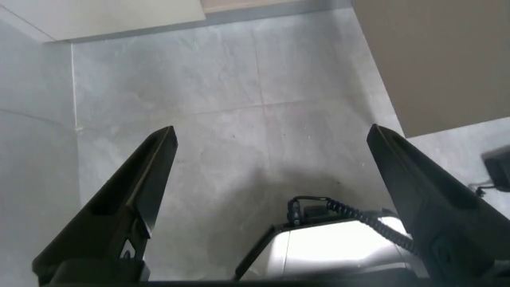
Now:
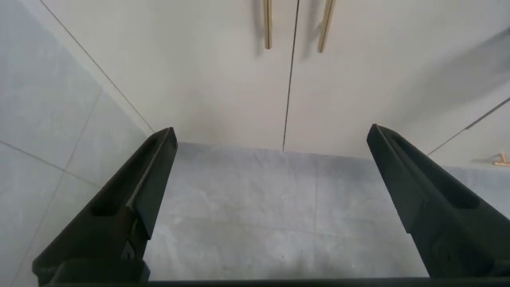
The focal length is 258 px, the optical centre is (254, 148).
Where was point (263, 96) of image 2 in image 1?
out of view
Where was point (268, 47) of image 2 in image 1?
out of view
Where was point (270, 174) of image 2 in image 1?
[203, 56]
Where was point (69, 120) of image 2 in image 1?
out of view
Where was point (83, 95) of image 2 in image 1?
out of view
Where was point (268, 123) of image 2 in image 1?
out of view
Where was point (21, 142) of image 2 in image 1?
out of view
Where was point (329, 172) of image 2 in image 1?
[268, 38]
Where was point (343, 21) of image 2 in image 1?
out of view
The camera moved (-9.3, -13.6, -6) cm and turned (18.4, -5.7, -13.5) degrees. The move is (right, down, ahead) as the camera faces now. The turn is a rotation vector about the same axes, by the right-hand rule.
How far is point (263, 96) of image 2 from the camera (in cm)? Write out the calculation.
Same point in image 1: out of view, so can't triangulate
Depth by eye ≈ 57.5 cm
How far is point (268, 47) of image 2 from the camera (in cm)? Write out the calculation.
Same point in image 1: out of view, so can't triangulate
Depth by eye ≈ 41.7 cm
